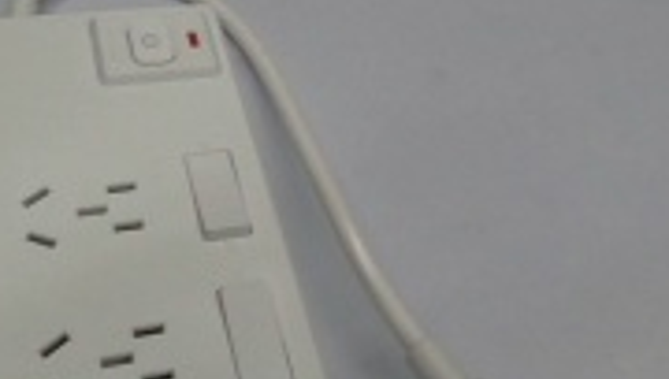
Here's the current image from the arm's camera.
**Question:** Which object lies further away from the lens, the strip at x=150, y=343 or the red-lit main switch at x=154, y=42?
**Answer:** The red-lit main switch.

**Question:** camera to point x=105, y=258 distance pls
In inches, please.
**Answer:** 8.4 in.

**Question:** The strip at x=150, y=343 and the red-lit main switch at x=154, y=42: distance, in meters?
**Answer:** 0.101 m.

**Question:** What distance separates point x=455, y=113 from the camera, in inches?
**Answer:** 11.9 in.

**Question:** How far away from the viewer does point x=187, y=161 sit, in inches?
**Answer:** 9.2 in.

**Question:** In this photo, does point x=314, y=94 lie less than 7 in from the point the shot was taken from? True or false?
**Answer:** False.

